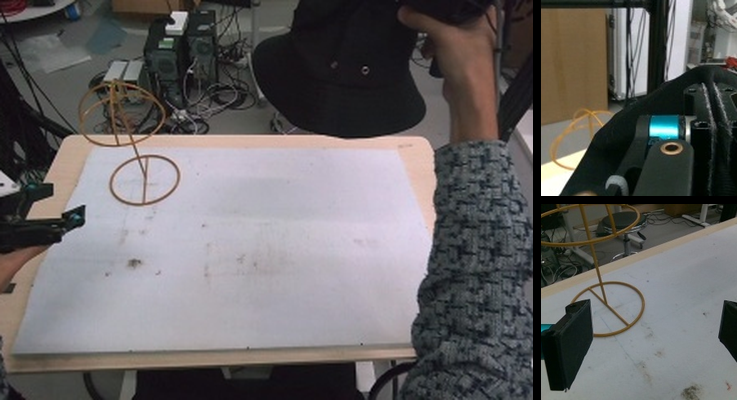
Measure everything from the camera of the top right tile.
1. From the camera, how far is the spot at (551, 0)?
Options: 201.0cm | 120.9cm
120.9cm
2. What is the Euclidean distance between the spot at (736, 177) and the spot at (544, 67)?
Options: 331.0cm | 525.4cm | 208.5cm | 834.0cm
208.5cm
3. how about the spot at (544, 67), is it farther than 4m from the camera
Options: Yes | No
No
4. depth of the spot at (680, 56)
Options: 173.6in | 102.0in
102.0in
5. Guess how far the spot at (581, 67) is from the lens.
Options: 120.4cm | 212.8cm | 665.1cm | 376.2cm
212.8cm
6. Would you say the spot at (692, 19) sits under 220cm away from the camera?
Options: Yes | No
No
